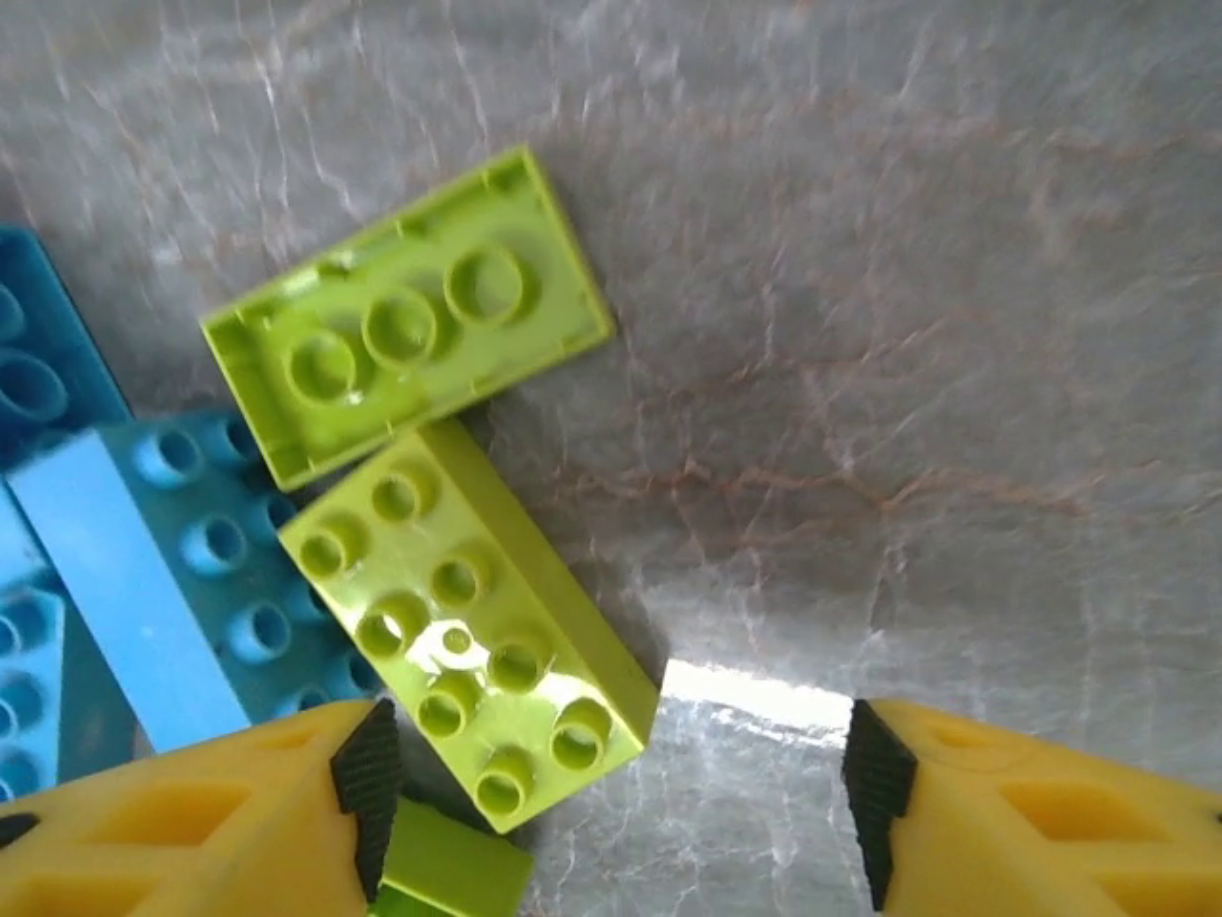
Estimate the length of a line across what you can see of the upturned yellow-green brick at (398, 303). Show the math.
Physical size ≈ 3.2 cm
Edge pixels: (363, 232), (452, 411)
Size in the image = √((452 − 363)² + (411 − 232)²) = 200 px
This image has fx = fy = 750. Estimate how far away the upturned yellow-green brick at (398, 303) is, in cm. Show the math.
Depth = focal length × physical size / size in the image = 750 × 3.2 / 200 = 12.0 cm
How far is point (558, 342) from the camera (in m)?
0.120
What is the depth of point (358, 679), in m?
0.137
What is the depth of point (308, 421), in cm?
13.1
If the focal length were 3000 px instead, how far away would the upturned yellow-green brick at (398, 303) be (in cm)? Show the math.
Depth = focal length × physical size / size in the image = 3000 × 3.2 / 200 = 48.0 cm
